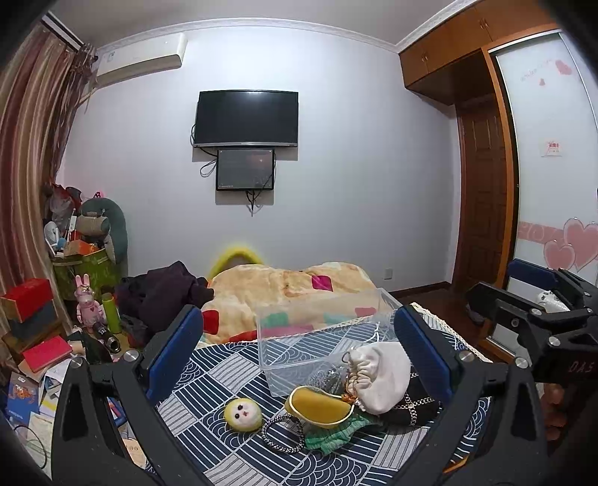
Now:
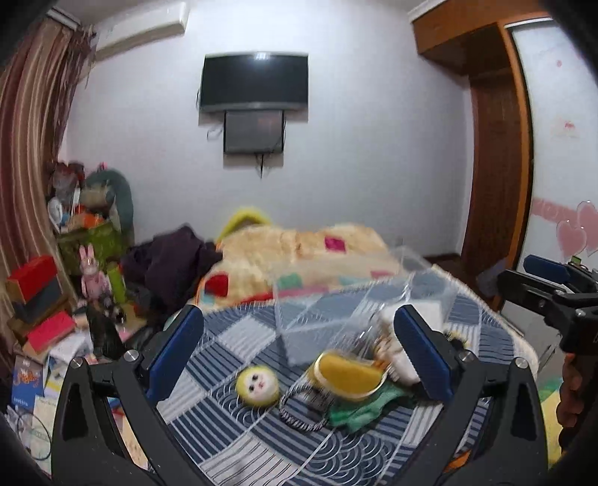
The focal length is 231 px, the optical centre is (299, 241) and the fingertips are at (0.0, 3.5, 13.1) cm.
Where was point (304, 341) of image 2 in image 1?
[285, 376]
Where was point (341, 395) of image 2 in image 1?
[314, 424]
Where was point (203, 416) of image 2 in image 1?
[194, 438]
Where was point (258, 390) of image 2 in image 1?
[243, 418]
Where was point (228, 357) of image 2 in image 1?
[217, 389]
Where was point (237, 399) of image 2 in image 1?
[225, 426]
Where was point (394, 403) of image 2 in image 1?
[363, 431]
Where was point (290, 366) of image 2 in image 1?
[272, 399]
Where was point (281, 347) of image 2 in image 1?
[264, 382]
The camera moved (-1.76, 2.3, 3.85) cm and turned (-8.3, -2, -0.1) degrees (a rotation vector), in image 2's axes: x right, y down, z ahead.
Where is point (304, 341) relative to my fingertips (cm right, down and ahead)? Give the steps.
Match in image 1: (285, 376)
Lens distortion: too large to triangulate
Depth ~ 25.5 cm
Right of the camera ~ 0.5 cm
Down from the camera ~ 11.8 cm
From the fingertips = (right, down, depth) - fingertips = (0.5, 11.8, 25.5) - (0.0, 3.5, 13.1) = (0.5, 8.3, 12.4) cm
Between the fingers? no
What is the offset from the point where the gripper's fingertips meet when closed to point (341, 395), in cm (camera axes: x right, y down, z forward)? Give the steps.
Match in image 1: (314, 424)
Lens distortion: too large to triangulate
Depth ~ 17.3 cm
Right of the camera ~ 3.8 cm
Down from the camera ~ 14.0 cm
From the fingertips = (right, down, depth) - fingertips = (3.8, 14.0, 17.3) - (0.0, 3.5, 13.1) = (3.8, 10.5, 4.2) cm
Between the fingers? no
